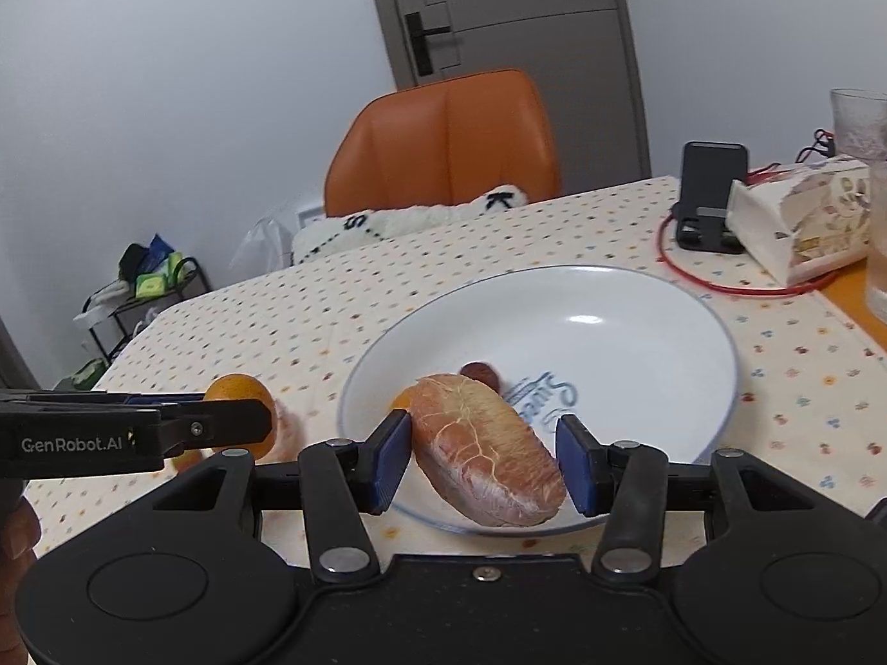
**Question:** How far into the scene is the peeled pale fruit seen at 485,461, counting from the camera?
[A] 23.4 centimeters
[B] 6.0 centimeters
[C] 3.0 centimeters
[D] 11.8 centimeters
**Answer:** D

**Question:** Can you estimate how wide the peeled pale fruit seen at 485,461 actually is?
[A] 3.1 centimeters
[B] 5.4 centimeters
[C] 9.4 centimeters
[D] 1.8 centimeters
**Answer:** A

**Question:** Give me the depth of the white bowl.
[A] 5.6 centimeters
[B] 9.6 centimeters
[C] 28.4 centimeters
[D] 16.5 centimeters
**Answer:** C

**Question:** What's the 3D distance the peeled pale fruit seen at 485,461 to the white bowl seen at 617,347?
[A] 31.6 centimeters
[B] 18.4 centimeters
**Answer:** B

